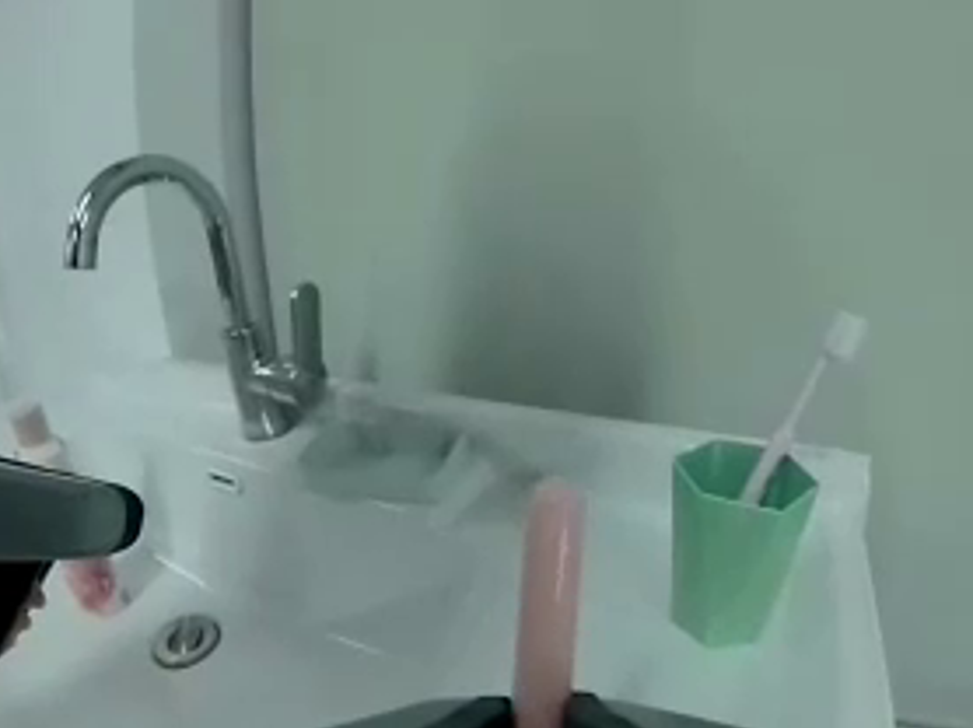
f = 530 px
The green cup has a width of 58 mm.
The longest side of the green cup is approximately 102 mm.
